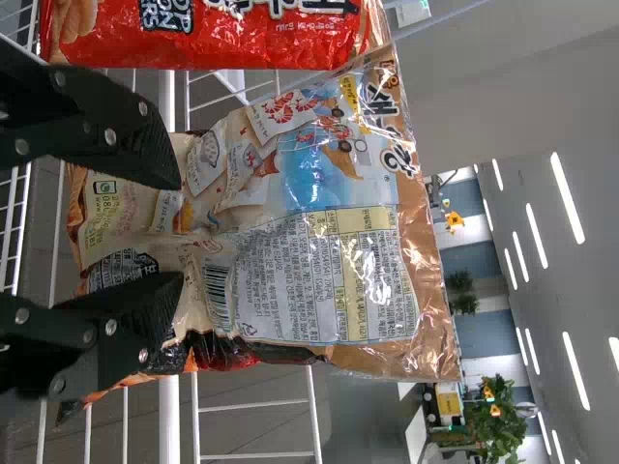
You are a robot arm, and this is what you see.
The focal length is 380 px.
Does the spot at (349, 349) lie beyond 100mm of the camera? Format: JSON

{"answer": true}

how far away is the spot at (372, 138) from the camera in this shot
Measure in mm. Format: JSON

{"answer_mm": 188}

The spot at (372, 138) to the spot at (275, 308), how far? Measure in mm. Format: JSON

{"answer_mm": 95}

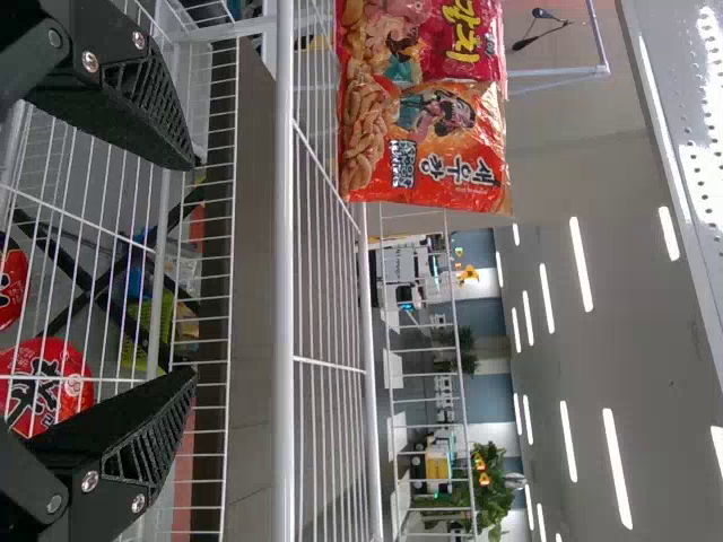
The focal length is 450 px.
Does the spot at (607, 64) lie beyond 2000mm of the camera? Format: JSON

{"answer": false}

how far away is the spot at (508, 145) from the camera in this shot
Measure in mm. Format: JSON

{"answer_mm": 1589}

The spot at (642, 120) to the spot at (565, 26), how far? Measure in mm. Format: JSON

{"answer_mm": 478}

